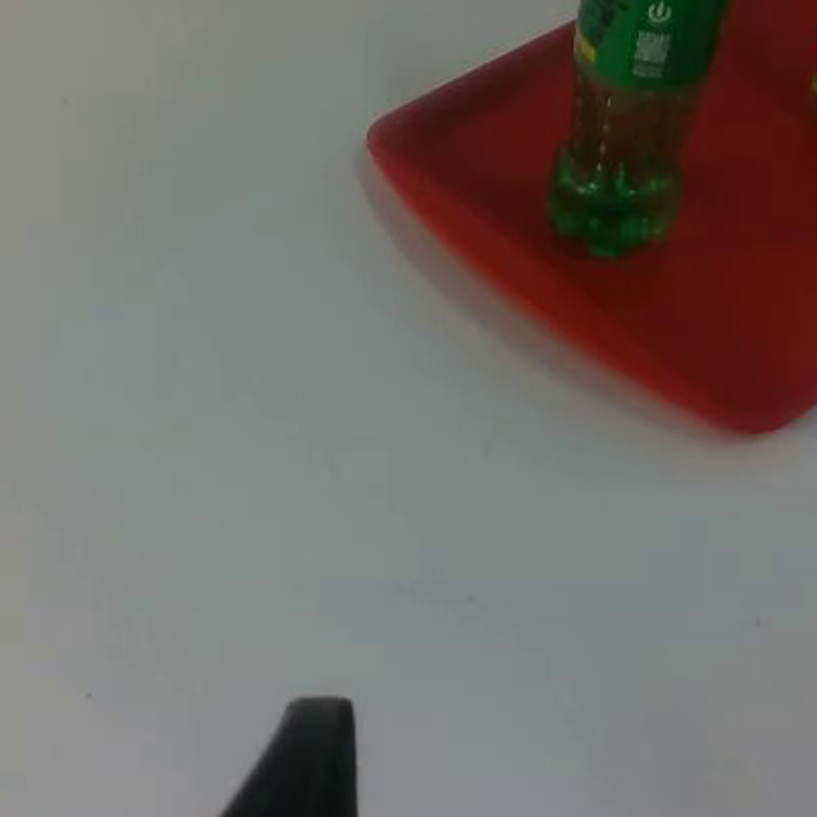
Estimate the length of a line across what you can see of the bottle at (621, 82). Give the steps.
Actual span ≈ 4.9 cm
Opposite edges: (576, 74), (694, 97)
Apparent span = sqrt((694 - 576)^2 + (97 - 74)^2) = 120 px
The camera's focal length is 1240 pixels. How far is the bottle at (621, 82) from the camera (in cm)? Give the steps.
Depth = focal length * actual span / apparent span = 1240 * 4.9 / 120 = 50.6 cm
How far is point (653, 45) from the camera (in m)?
0.48
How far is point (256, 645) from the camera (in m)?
0.45
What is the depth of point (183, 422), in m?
0.51
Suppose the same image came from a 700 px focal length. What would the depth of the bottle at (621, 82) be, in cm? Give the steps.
Depth = focal length * actual span / apparent span = 700 * 4.9 / 120 = 28.6 cm
